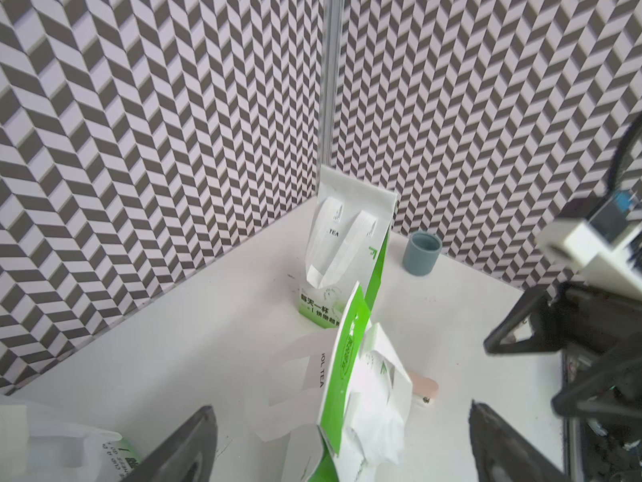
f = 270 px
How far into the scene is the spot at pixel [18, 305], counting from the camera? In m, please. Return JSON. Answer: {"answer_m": 0.372}
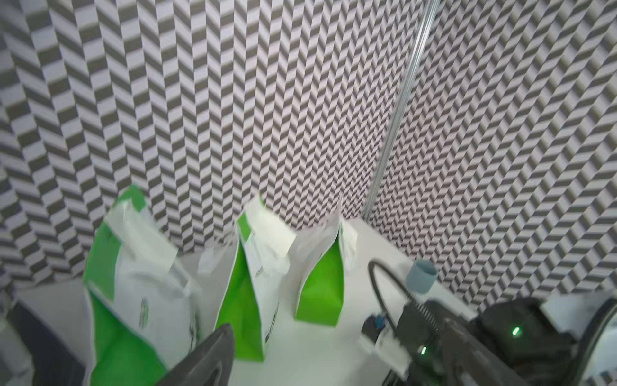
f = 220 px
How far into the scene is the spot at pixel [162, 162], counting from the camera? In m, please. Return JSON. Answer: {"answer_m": 0.475}
